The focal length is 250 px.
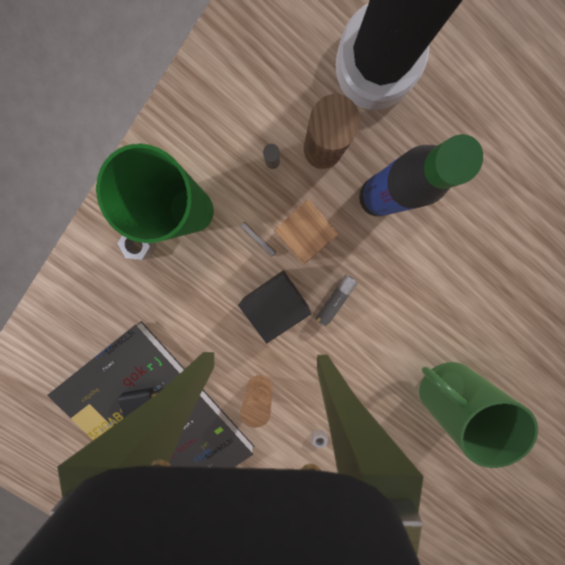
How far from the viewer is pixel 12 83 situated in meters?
1.114

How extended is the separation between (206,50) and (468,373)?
46.9 cm

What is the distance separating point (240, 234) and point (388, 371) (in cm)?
26.1

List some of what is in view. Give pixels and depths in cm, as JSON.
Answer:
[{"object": "bottle", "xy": [422, 176], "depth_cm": 17.4}, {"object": "cube", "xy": [306, 231], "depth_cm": 24.9}, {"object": "cup", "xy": [150, 195], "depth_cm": 24.9}, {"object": "cylinder", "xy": [256, 402], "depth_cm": 27.7}, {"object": "box", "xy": [274, 307], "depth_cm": 27.1}, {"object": "battery", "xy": [336, 300], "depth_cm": 29.1}]

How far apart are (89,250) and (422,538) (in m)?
0.622

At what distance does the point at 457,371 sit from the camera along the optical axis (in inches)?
11.84

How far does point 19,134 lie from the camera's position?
115.1cm

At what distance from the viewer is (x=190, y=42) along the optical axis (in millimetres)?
261

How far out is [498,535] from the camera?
0.371 metres

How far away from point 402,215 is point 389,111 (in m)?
0.113

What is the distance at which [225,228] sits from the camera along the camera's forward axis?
0.295 m

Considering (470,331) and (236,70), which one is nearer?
(236,70)

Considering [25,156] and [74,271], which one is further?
[25,156]

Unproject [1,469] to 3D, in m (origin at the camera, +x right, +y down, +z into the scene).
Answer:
(-0.407, 0.271, 0.357)

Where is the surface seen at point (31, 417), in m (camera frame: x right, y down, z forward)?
(-0.348, 0.187, 0.342)

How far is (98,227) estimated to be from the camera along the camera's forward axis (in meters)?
0.296

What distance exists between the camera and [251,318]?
0.274 metres

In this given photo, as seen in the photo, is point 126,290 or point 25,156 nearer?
point 126,290
